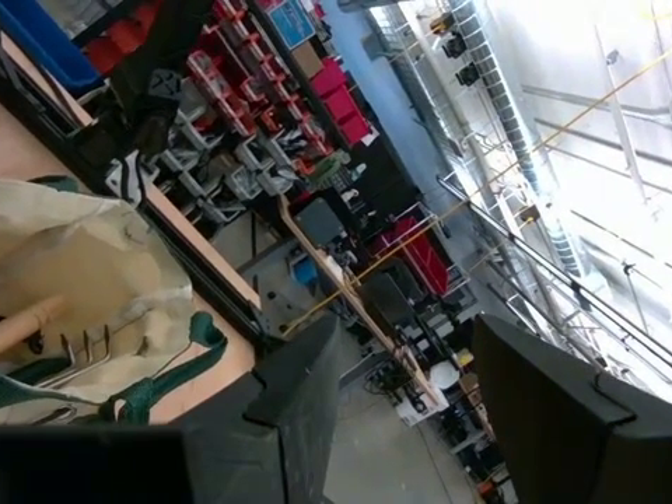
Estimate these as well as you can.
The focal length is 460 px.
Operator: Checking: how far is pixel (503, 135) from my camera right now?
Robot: 466 centimeters
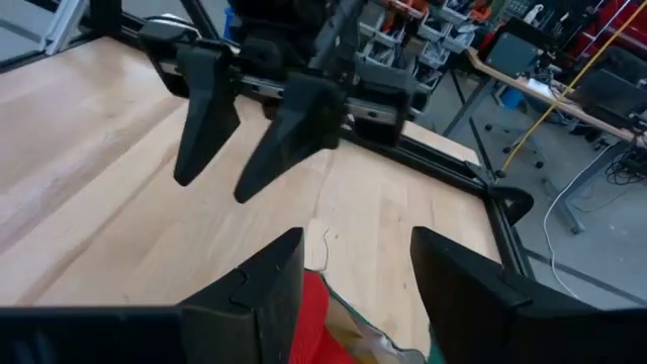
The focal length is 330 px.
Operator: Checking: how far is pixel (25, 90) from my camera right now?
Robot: 39 centimeters
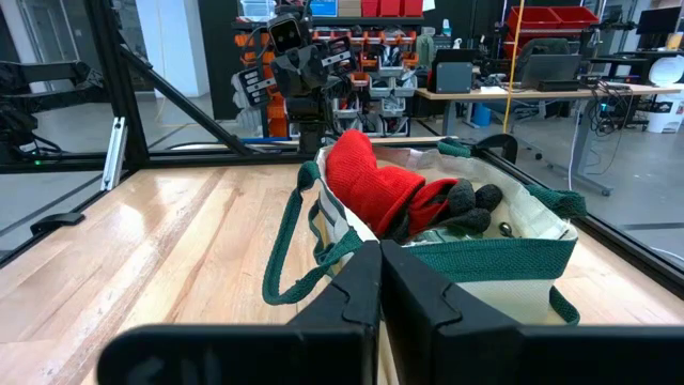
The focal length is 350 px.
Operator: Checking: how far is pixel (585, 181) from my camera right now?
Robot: 277 centimeters
